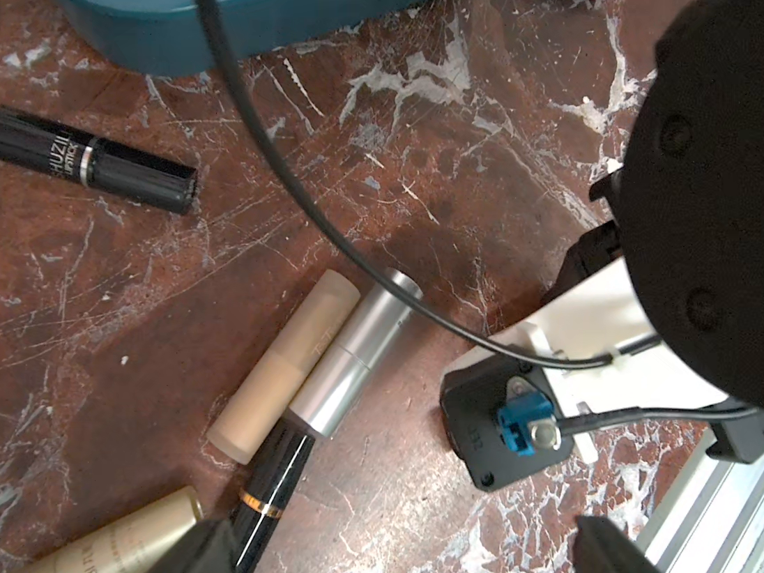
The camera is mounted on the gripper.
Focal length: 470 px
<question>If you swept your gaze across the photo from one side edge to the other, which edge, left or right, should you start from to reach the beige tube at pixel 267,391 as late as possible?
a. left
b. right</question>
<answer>b</answer>
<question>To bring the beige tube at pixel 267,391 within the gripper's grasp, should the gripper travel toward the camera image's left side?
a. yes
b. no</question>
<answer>a</answer>
